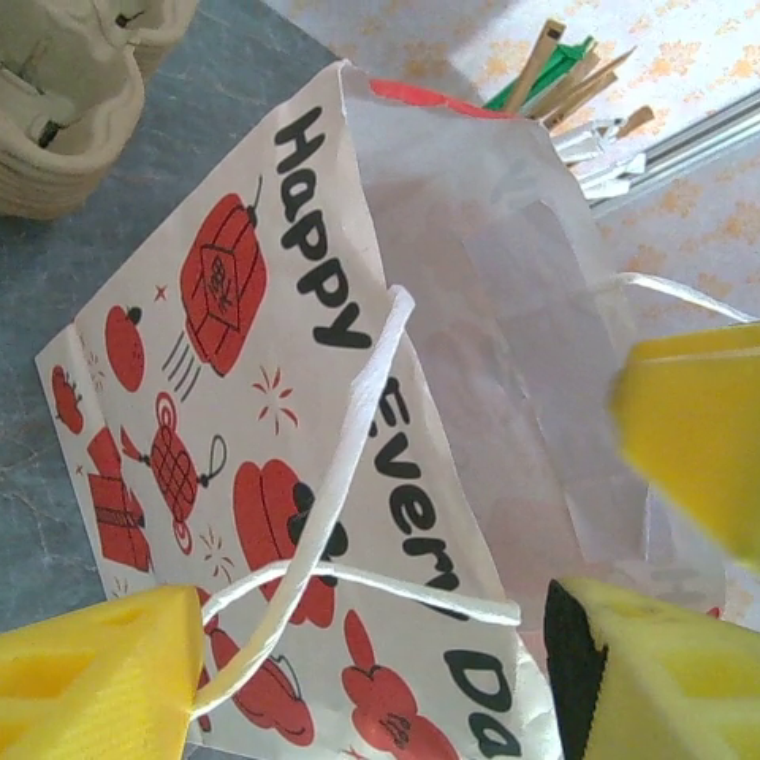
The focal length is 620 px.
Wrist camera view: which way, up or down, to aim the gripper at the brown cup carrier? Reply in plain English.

Looks like up.

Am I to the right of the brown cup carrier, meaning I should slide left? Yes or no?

yes

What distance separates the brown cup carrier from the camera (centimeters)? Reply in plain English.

Approximately 32.5 centimetres.

